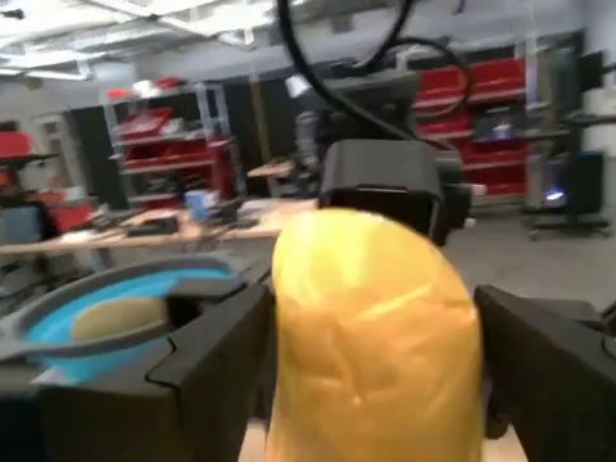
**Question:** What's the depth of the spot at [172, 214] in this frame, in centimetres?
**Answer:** 231.3 cm

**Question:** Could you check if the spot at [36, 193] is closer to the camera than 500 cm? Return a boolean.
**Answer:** true

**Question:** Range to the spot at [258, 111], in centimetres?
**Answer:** 455.6 cm

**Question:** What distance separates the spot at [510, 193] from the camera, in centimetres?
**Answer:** 381.4 cm

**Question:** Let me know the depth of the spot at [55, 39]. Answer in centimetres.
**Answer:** 476.3 cm

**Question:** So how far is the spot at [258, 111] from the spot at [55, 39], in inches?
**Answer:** 94.5 in

